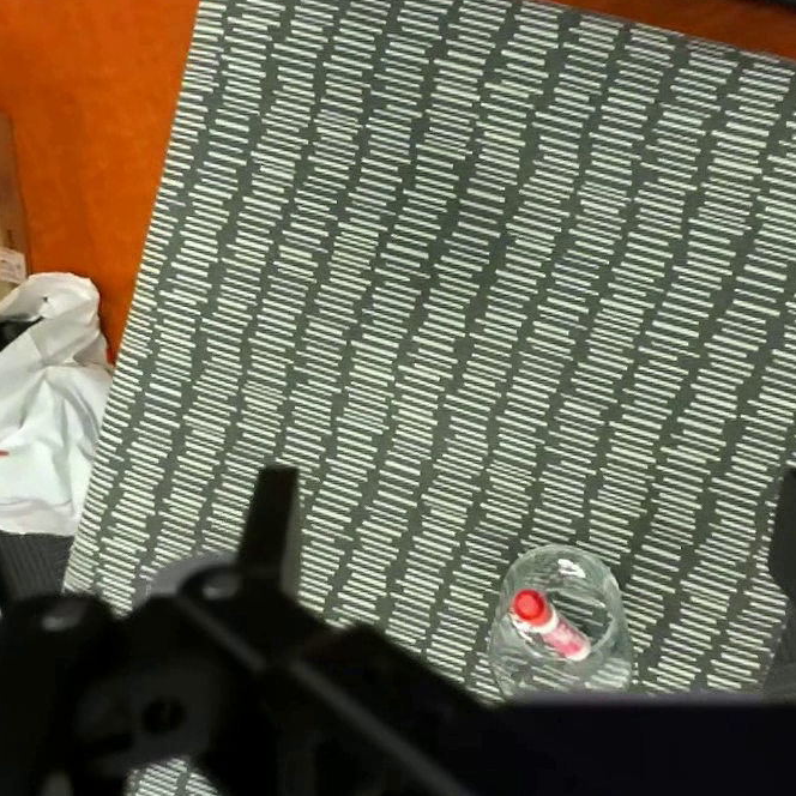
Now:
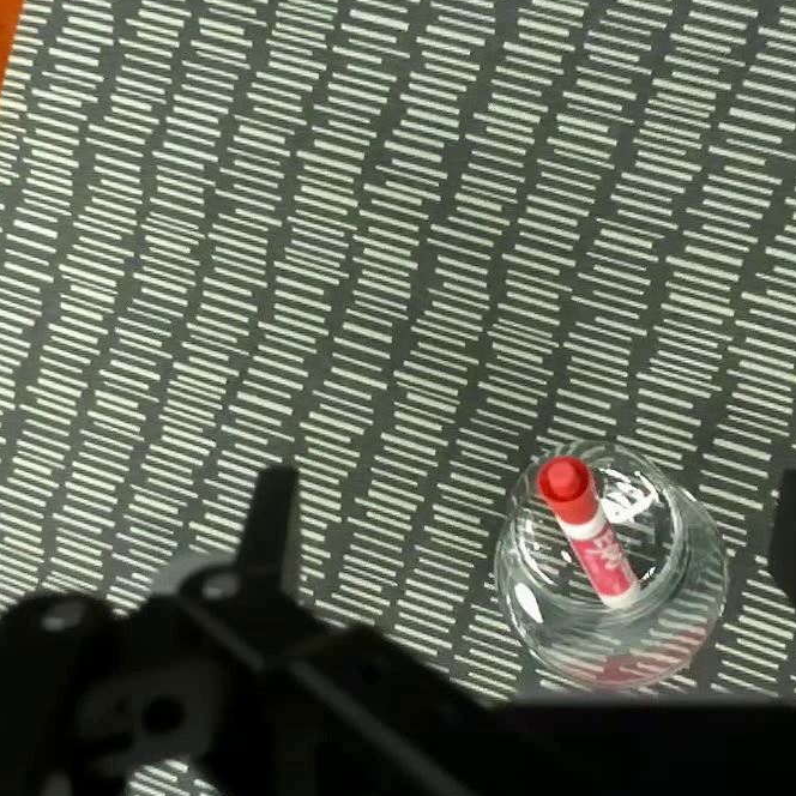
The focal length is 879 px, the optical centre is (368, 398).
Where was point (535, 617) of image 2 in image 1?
[520, 663]
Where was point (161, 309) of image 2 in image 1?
[257, 447]
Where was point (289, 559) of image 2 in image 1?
on the gripper
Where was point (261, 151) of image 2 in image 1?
[326, 340]
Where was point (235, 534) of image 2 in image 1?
[312, 601]
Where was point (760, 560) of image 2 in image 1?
[673, 625]
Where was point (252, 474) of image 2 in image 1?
[323, 561]
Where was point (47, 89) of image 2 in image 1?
[171, 291]
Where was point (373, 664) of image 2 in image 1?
on the gripper
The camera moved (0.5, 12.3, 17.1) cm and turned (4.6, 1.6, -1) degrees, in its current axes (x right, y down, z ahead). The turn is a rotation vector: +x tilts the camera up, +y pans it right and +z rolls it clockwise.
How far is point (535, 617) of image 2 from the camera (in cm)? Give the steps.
Same point in image 1: (520, 663)
Lens distortion: small
Without the rotation = (520, 663) rotated by (-4.6, -1.6, 1) degrees = (493, 743)
Parallax in y = 743 − 617 = 126 px
Pixels from centre = 743 − 398 = 345 px
Depth = (focal length × move down − pixels from centre × move ahead) / parallax = (879 × 12.3 − 345 × 17.1) / 126 = (10811.7 − 5899.5) / 126 = 4912.2 / 126 = 39.0 cm
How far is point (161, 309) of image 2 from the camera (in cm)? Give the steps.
Same point in image 1: (257, 447)
Lens distortion: small
Without the rotation = (257, 447) rotated by (-4.6, -1.6, 1) degrees = (230, 516)
Parallax in y = 516 − 309 = 207 px
Pixels from centre = 516 − 398 = 118 px
Depth = (focal length × move down − pixels from centre × move ahead) / parallax = (879 × 12.3 − 118 × 17.1) / 207 = (10811.7 − 2017.8) / 207 = 8793.9 / 207 = 42.5 cm
